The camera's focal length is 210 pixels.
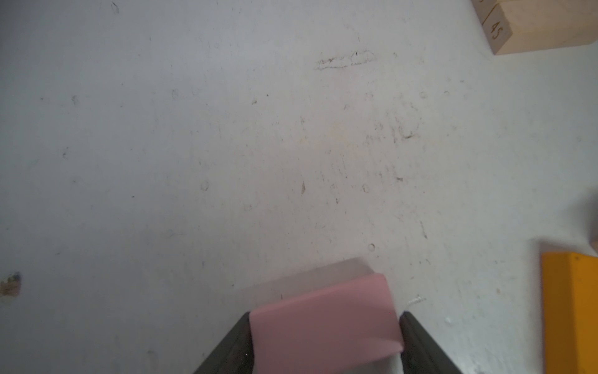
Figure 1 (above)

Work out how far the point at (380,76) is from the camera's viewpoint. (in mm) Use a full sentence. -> The point at (380,76) lies at roughly 135 millimetres from the camera.
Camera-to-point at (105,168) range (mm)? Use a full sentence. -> The distance between the lens and the point at (105,168) is 114 millimetres.
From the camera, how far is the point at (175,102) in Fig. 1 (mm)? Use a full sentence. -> The point at (175,102) in Fig. 1 has a depth from the camera of 126 millimetres.
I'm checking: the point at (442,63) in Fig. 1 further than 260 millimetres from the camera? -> No.
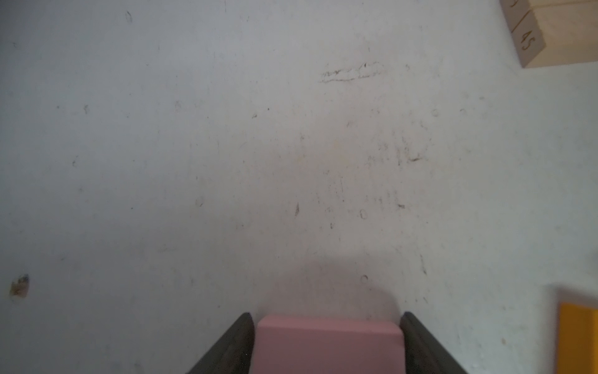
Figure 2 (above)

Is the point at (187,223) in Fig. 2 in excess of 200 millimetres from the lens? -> No.
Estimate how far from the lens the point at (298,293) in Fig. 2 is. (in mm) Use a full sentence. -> The point at (298,293) in Fig. 2 lies at roughly 101 millimetres from the camera.
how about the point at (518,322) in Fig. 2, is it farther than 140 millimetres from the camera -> No.
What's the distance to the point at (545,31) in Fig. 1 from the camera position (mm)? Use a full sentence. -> The camera sees the point at (545,31) in Fig. 1 at a depth of 128 millimetres.
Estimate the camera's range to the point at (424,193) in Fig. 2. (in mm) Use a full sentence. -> Relative to the camera, the point at (424,193) in Fig. 2 sits at a depth of 110 millimetres.
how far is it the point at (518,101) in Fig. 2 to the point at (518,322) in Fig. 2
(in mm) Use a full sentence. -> The estimated distance from the point at (518,322) in Fig. 2 to the point at (518,101) in Fig. 2 is 112 millimetres.
